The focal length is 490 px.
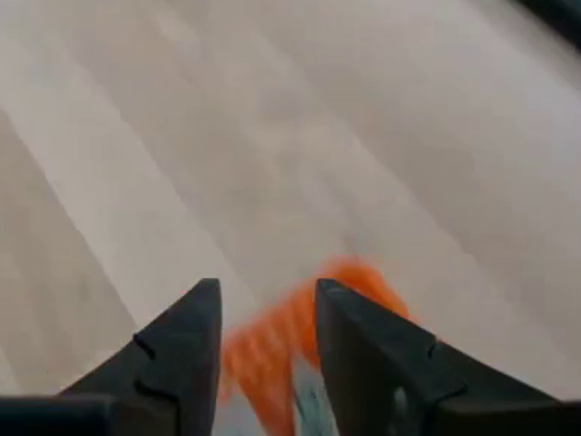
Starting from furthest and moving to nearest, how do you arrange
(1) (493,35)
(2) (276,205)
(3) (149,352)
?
1. (1) (493,35)
2. (2) (276,205)
3. (3) (149,352)

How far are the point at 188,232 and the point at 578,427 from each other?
17.9cm

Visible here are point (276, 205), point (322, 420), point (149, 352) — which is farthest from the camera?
point (276, 205)

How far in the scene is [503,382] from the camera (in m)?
0.07

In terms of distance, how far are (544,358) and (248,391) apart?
126 mm

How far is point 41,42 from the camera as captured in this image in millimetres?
237

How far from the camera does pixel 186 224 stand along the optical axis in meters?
0.21

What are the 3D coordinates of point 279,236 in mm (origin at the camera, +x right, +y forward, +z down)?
(-6, 216, 8)

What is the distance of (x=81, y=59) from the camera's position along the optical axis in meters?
0.24

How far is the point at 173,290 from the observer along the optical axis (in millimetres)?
195

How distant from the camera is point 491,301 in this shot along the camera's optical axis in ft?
0.73

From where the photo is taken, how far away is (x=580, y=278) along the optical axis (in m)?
0.24

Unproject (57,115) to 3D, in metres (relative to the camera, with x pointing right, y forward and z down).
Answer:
(-0.112, 0.220, -0.050)

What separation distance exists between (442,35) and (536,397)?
0.896 ft

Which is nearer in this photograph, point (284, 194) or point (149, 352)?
point (149, 352)

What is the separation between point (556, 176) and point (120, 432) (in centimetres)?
27.4

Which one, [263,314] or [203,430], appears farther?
[263,314]

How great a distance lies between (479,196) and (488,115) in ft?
0.17

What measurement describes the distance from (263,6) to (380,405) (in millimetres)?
256

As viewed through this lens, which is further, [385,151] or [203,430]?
[385,151]

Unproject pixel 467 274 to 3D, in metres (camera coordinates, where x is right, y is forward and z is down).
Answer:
(0.077, 0.228, 0.025)

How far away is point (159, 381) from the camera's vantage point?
0.197 feet

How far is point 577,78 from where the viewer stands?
0.30m
